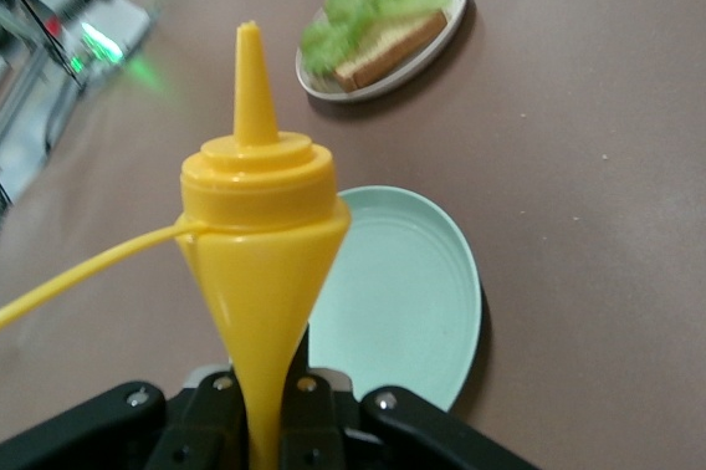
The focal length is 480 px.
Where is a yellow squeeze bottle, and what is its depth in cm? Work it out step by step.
Pixel: (265, 203)
Edges: (192, 268), (350, 218)
Size in the image = sqrt((350 - 192)^2 + (268 - 218)^2) = 166 px
Physical size ≈ 3.8 cm
Distance from the camera = focal length * physical size / size in the image = 480 * 3.8 / 166 = 11.0 cm
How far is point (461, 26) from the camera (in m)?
0.45
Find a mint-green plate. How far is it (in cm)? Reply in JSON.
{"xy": [398, 311], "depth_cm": 32.5}
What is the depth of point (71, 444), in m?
0.10
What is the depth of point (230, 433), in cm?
9.8
